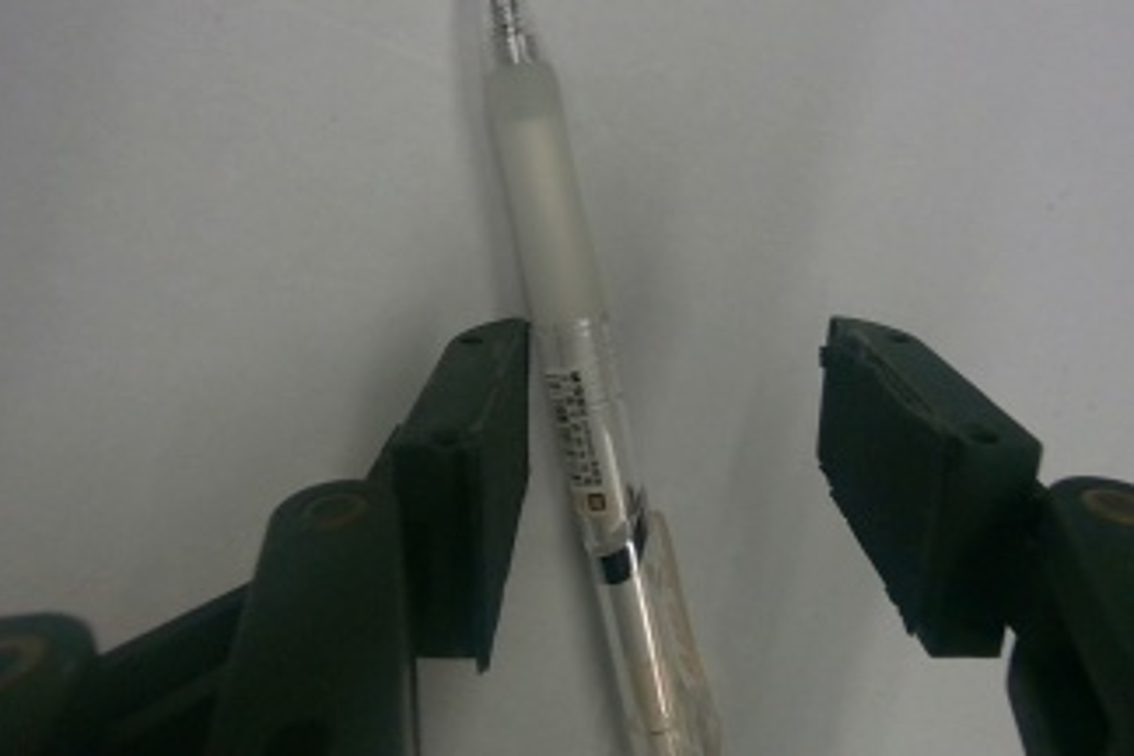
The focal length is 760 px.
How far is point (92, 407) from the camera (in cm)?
10.5
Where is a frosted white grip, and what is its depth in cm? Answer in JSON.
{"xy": [551, 204], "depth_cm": 11.6}
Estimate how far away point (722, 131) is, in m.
0.133
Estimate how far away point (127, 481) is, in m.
0.107
